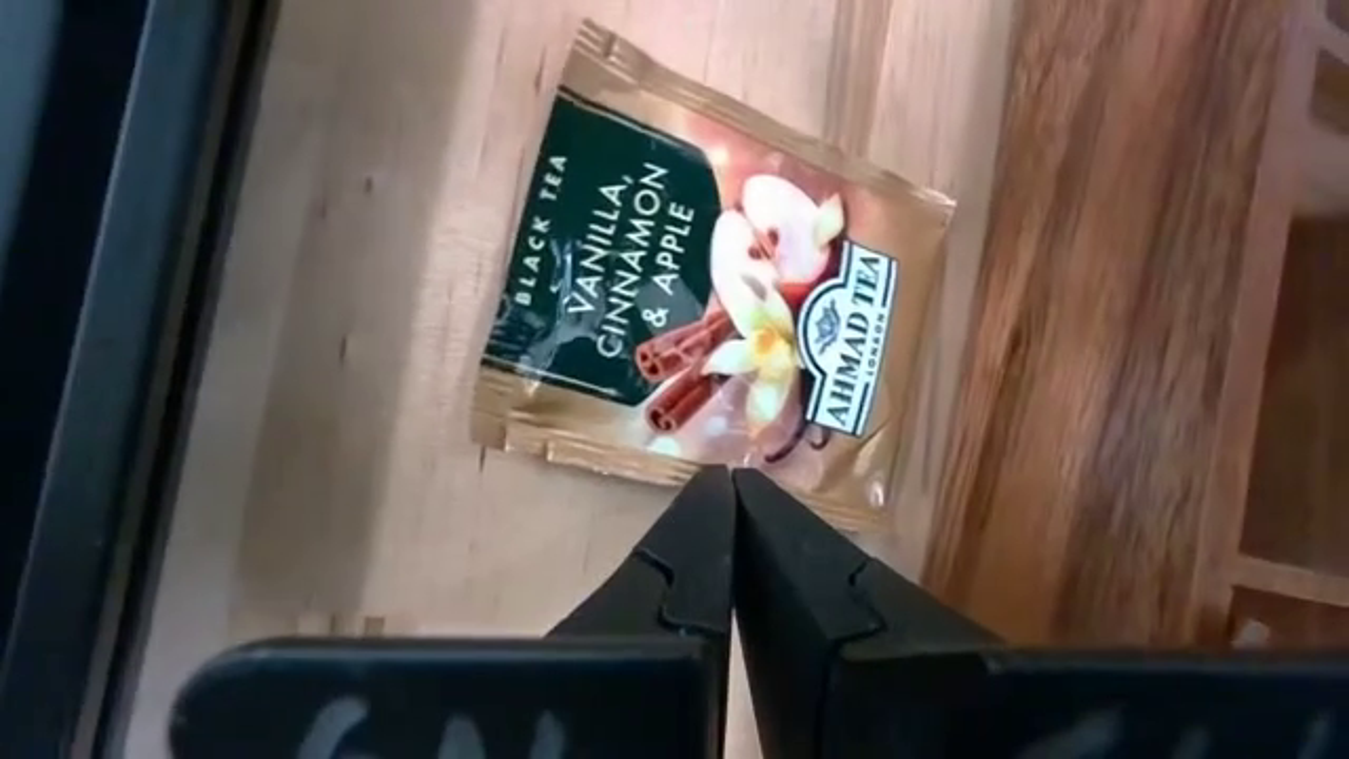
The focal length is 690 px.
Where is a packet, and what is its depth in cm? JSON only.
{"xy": [724, 266], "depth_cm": 11.4}
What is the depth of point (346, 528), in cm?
9.4
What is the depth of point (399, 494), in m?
0.096
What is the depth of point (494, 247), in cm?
10.1
